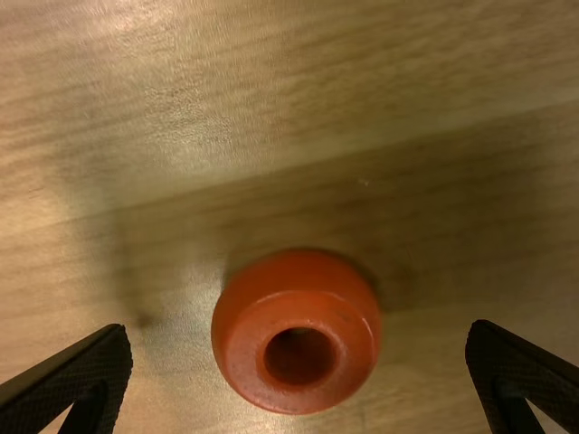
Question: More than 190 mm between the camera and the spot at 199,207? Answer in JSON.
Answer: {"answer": false}

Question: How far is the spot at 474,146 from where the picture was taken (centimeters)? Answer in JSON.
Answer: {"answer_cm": 8.8}

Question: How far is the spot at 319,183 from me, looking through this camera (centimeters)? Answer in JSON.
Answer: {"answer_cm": 8.9}

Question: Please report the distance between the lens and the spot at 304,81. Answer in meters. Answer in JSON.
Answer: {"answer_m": 0.081}

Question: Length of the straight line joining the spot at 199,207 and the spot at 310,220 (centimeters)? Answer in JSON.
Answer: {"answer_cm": 2.9}

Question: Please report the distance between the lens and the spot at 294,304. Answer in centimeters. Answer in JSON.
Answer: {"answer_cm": 8.2}

